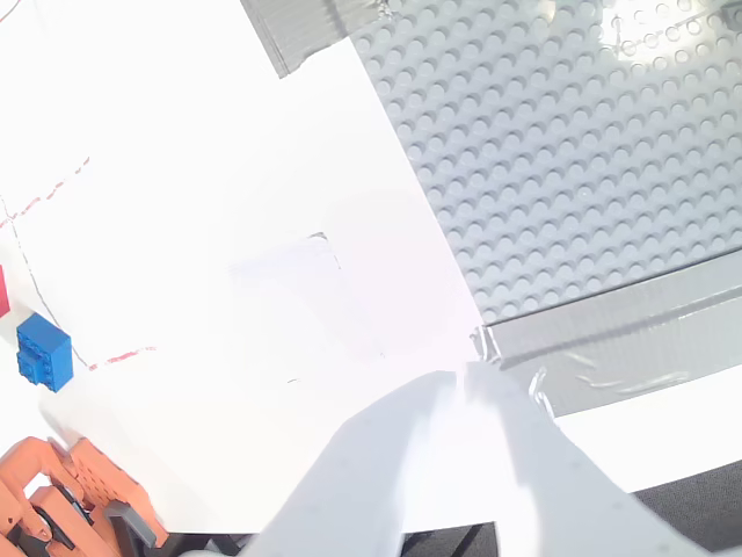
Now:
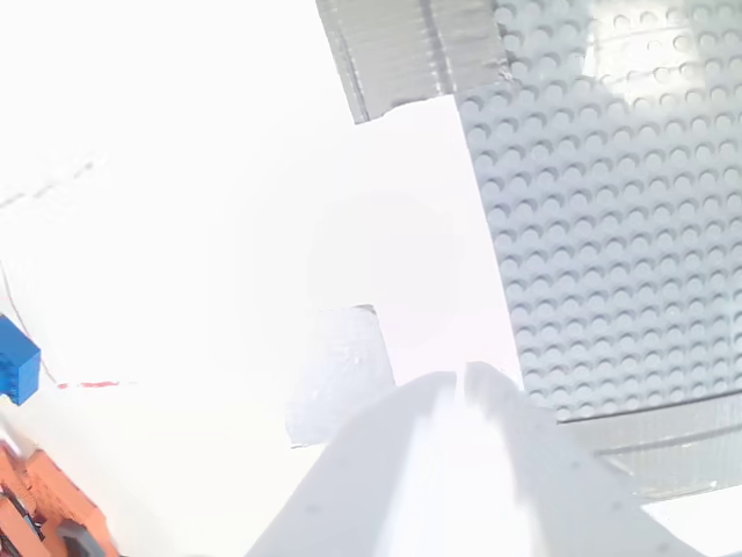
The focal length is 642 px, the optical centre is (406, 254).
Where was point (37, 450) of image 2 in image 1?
[80, 439]
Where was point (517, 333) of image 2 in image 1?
[448, 235]
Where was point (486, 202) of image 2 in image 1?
[394, 122]
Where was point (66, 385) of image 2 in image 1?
[96, 366]
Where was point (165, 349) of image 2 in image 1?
[168, 309]
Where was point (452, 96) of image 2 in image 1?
[349, 38]
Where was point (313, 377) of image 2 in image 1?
[288, 309]
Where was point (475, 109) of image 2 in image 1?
[367, 44]
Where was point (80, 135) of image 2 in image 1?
[76, 137]
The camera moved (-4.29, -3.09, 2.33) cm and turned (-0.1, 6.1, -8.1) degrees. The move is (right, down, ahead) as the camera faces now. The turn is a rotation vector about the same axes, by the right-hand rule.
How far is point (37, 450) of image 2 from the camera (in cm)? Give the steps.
Match in image 1: (80, 439)
Lens distortion: too large to triangulate
Depth by eye ~ 29.7 cm
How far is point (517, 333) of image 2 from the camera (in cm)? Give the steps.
Match in image 1: (448, 235)
Lens distortion: small
With the camera's turn undone = (448, 235) rotated by (0.1, -6.1, 8.1) degrees = (382, 235)
Parallax in x = 382 - 517 = -135 px
Pixels from centre = 382 - 406 = -24 px
Depth = (focal length * move right - pixels from centre * move ahead) / parallax = (642 * (-4.29) - (-24) * 2.33) / (-135) = (-2754.18 - (-55.92)) / (-135) = -2698.26 / (-135) = 20.0 cm
